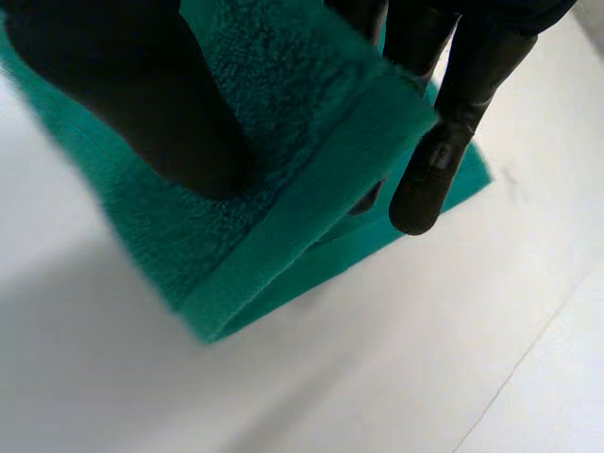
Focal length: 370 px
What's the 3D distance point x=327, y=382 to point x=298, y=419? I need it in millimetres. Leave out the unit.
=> 23
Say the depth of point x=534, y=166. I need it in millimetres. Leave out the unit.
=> 353
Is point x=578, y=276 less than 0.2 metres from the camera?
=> no
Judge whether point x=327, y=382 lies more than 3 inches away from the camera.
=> yes
